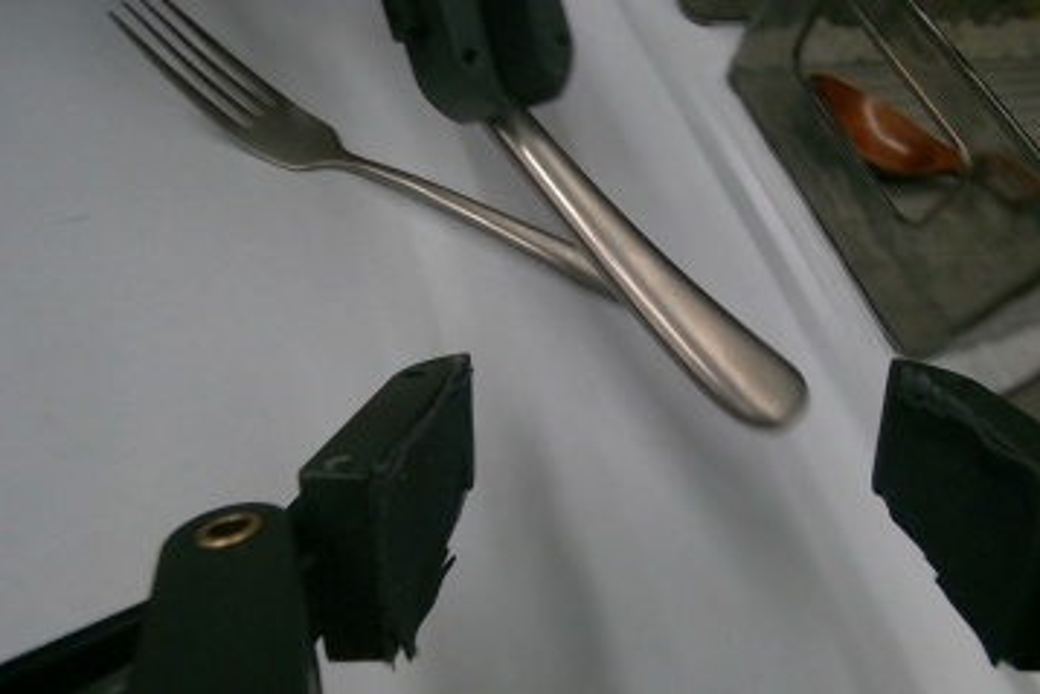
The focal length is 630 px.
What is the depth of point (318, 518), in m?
0.065
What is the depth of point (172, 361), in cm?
15.3
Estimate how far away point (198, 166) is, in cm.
18.1
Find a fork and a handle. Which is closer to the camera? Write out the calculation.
Fork: pixel (260, 117), depth ≈ 19.0 cm
Handle: pixel (733, 367), depth ≈ 13.7 cm
Depths: 13.7 < 19.0
Answer: handle
